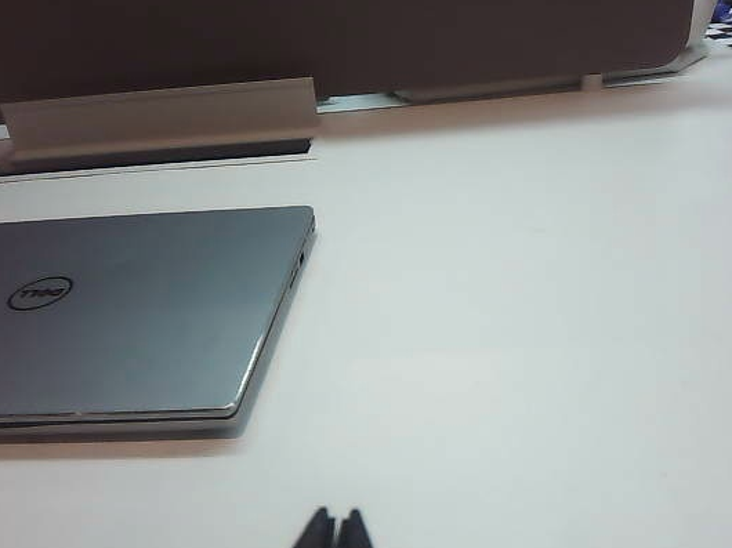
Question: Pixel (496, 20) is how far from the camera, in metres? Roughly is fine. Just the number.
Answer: 0.68

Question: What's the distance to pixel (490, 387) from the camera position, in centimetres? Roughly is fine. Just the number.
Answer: 32

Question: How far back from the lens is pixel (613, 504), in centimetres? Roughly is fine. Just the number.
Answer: 25

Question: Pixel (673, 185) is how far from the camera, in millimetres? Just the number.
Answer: 494

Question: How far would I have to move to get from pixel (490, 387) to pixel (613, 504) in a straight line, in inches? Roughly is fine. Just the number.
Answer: 3

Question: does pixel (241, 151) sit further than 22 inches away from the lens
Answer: yes

